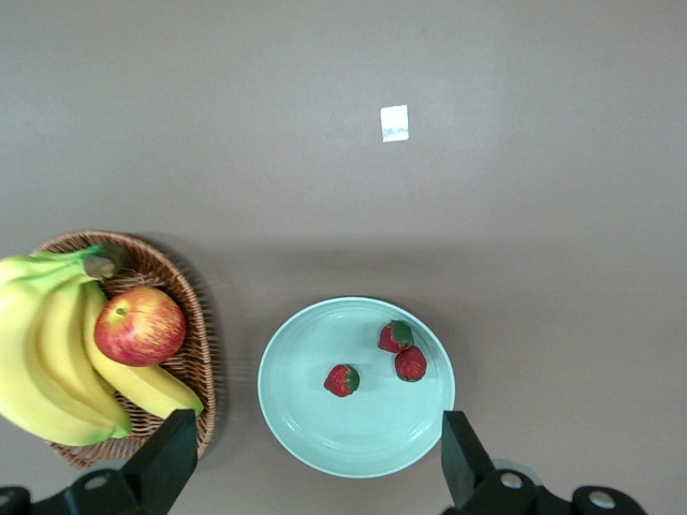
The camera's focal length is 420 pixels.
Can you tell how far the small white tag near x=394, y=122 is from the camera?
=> 38.8 centimetres
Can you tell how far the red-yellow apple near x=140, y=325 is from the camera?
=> 37.2 centimetres
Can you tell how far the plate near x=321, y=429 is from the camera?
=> 45.0 centimetres
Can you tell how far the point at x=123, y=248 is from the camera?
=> 40.3 centimetres
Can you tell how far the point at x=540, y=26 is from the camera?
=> 36.1 centimetres
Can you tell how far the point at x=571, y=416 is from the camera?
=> 43.5 centimetres
